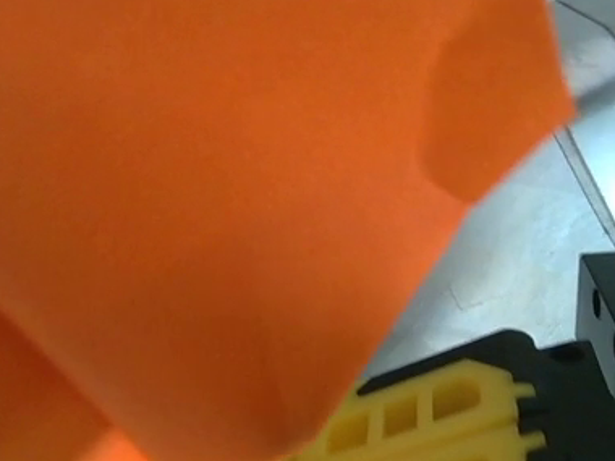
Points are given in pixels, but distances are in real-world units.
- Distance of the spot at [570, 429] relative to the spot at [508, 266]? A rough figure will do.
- ~11cm
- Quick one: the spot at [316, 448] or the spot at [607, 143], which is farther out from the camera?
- The more distant is the spot at [316, 448].
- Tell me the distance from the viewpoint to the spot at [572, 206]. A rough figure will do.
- 24cm, roughly.
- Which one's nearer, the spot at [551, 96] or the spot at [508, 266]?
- The spot at [551, 96].
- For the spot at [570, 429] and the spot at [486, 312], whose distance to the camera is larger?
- The spot at [486, 312] is further away.
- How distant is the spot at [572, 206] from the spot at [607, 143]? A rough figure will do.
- Estimated: 18cm.
